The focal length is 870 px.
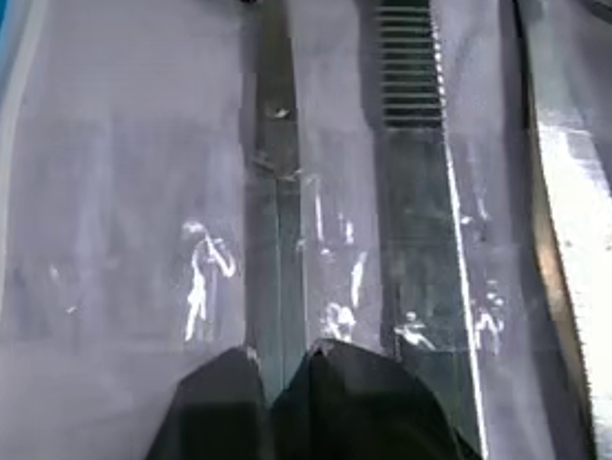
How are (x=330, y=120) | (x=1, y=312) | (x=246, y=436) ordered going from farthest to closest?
1. (x=330, y=120)
2. (x=1, y=312)
3. (x=246, y=436)

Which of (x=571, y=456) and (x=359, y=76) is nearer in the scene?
(x=571, y=456)

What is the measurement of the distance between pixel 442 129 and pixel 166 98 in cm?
3.8

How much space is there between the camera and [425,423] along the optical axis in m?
0.078

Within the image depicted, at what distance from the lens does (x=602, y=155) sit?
12.5 cm

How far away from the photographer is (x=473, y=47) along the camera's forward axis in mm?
132

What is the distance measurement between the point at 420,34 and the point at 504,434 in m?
0.060

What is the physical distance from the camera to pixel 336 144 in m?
0.119

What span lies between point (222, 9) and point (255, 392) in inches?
2.68

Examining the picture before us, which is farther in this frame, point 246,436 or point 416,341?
point 416,341

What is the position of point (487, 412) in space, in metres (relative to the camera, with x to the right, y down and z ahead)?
(0.021, 0.021, 0.103)

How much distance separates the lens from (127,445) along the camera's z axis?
0.094 metres

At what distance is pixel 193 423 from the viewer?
0.246 feet

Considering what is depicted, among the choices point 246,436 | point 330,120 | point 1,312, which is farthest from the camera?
point 330,120

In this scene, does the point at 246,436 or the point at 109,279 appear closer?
the point at 246,436

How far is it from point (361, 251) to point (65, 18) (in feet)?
0.183

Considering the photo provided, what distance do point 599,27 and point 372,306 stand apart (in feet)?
0.201

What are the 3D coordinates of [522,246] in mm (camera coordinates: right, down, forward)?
(28, 2, 116)

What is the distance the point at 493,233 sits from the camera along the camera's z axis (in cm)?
11.6

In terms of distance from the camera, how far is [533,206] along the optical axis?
0.119 m

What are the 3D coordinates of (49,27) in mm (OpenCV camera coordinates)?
(-37, -29, 125)

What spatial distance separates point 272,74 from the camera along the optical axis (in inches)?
4.90
